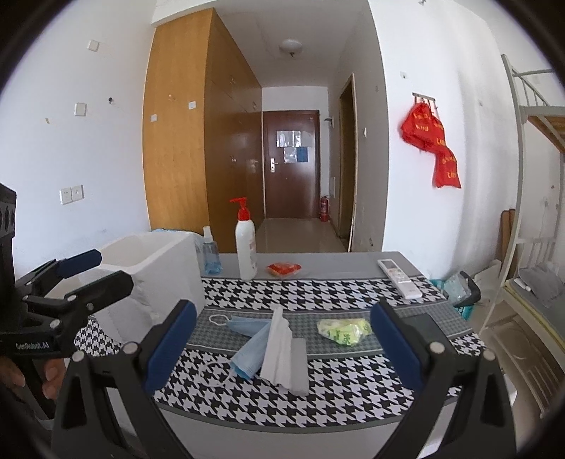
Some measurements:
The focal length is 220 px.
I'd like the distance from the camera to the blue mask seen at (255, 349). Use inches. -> The depth is 10.9 in.
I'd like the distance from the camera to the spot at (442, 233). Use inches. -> The depth is 52.4 in.
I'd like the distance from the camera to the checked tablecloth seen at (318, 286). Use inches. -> The depth is 19.1 in.
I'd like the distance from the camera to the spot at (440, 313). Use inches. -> The depth is 13.5 in.
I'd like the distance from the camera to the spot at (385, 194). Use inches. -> The depth is 52.1 in.
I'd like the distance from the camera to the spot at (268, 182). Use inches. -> The depth is 151.9 in.
